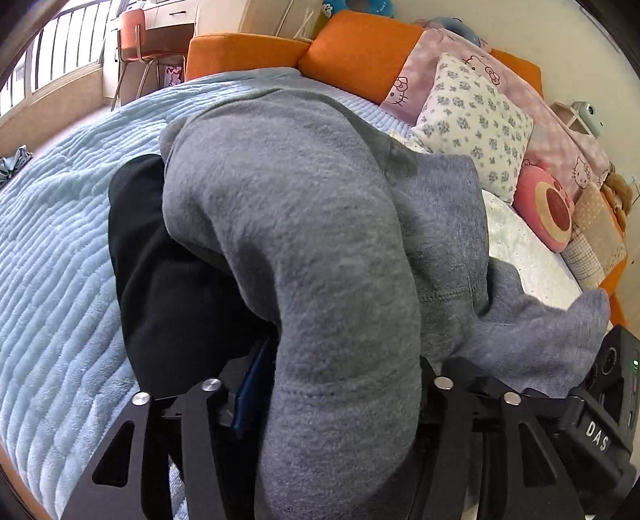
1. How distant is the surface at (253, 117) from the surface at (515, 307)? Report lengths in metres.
Looks like 0.187 meters.
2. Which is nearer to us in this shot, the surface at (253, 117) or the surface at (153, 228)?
That's the surface at (253, 117).
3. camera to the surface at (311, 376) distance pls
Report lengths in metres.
Roughly 0.061 meters from the viewpoint.
